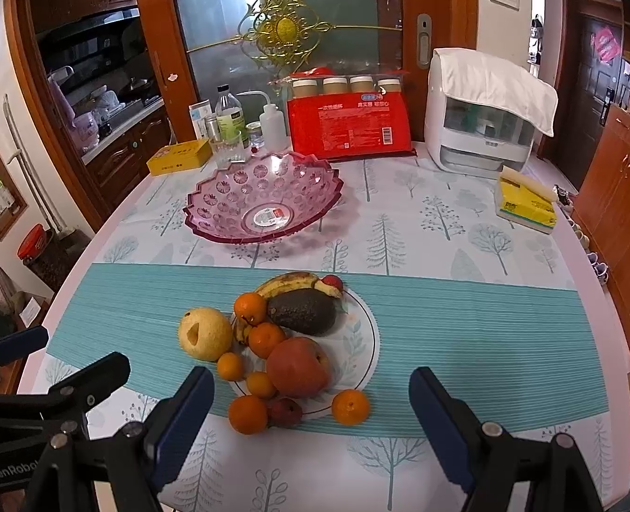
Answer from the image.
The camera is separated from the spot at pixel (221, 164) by 666 mm.
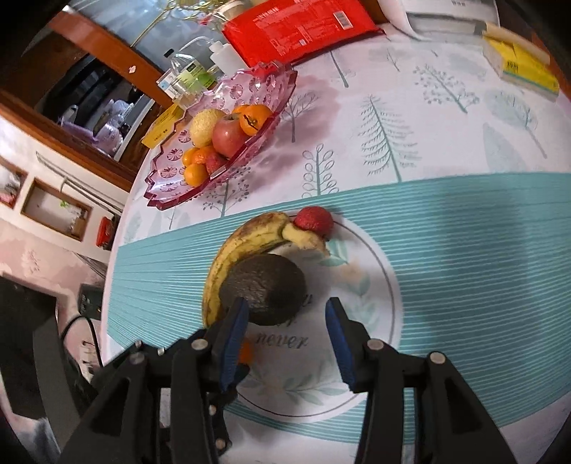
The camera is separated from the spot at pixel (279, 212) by 185 mm.
